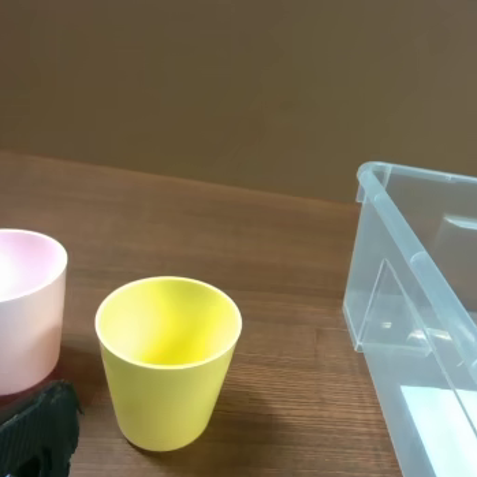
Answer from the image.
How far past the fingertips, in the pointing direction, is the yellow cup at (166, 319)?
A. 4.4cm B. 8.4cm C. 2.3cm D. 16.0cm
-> D. 16.0cm
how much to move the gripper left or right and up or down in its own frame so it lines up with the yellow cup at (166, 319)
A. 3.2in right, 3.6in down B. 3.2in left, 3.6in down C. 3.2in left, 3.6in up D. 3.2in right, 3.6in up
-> B. 3.2in left, 3.6in down
